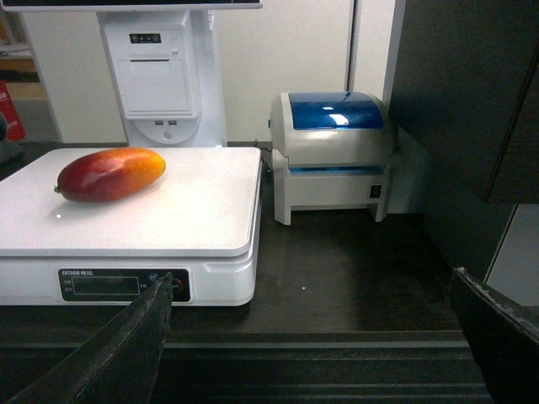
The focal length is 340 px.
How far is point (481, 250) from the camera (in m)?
0.365
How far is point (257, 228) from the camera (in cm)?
43.1
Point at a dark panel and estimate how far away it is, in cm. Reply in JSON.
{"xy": [472, 93], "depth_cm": 26.9}
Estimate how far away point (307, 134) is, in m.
0.461
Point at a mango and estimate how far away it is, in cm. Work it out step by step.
Location: (110, 174)
Edges: (105, 150), (115, 200)
Size in pixels = √((115 - 105)² + (200 - 150)²) = 51 px
Actual size ≈ 5.9 cm
Depth = focal length · actual size / size in pixels = 340 · 5.9 / 51 = 39.3 cm
